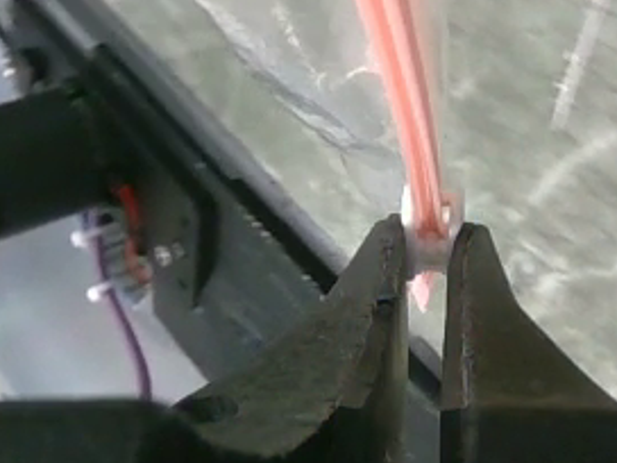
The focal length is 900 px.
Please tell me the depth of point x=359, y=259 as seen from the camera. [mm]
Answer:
The depth is 128 mm.
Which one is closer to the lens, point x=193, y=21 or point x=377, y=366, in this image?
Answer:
Looks like point x=377, y=366.
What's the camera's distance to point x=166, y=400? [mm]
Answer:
Looks like 551 mm.
